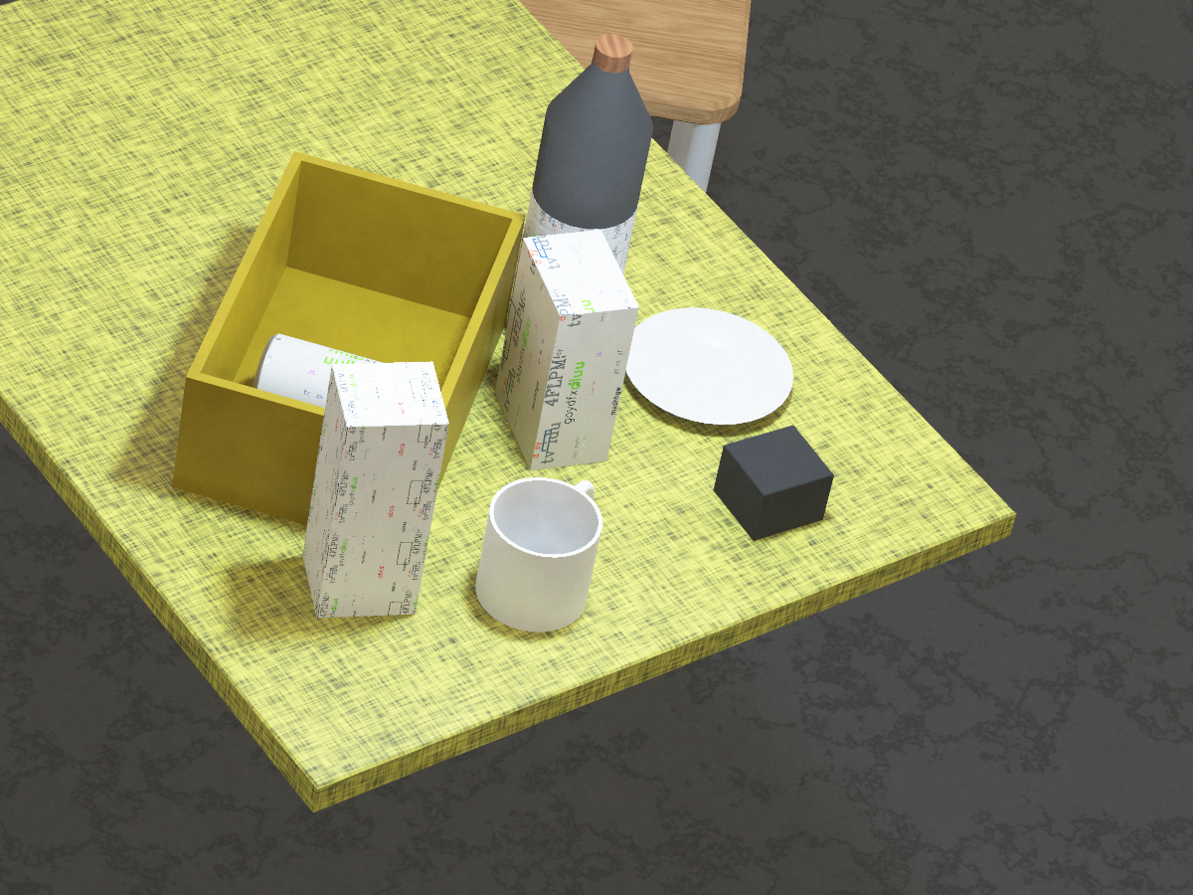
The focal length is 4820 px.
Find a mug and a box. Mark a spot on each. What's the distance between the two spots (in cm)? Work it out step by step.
Mug: at (539, 553), depth: about 374.3 cm
Box: at (772, 482), depth: about 388.8 cm
Gap across the image: about 19.4 cm
Depth gap = 388.8 - 374.3 = 14.5 cm
Total distance = sqrt(gap across the image^2 + depth gap^2) = sqrt(19.4^2 + 14.5^2) = 24.2 cm
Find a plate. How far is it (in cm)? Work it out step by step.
Location: (709, 366)
Edges: (630, 350), (791, 382)
Span in pixels = sqrt((791 - 630)^2 + (382 - 350)^2) = 164 px
True span: about 13.7 cm
Distance = focal length * true span / span in pixels = 4820 * 13.7 / 164 = 402.6 cm
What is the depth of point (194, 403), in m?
3.79
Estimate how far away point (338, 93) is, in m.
4.25
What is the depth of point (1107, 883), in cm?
492.4
